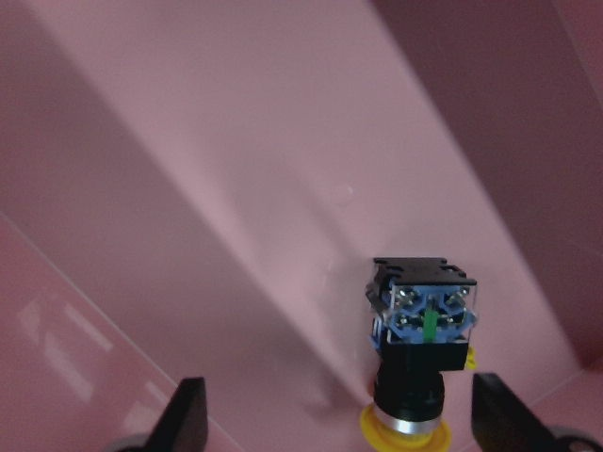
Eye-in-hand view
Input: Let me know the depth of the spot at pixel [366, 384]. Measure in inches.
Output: 8.0 inches
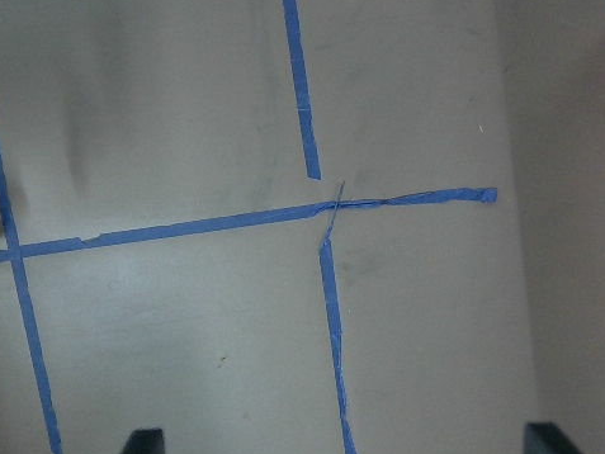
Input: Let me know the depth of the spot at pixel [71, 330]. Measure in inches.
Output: 18.5 inches
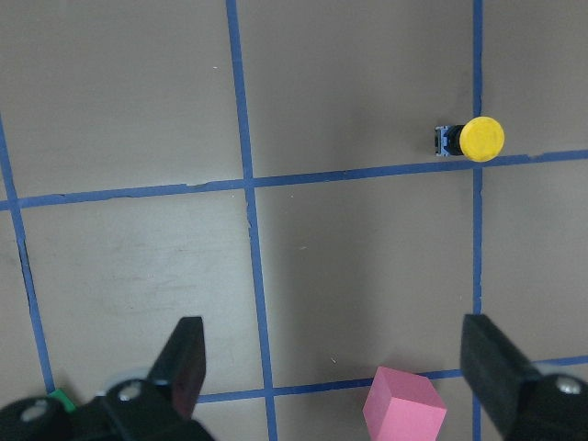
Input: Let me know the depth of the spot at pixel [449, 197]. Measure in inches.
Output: 17.9 inches
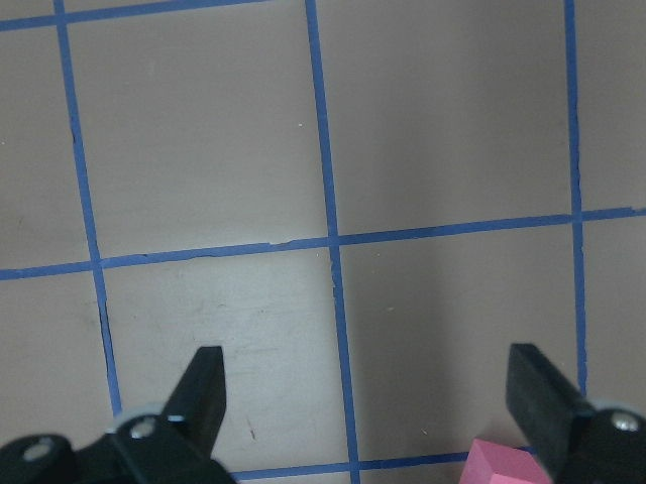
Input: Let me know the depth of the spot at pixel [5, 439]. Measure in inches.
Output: 19.4 inches
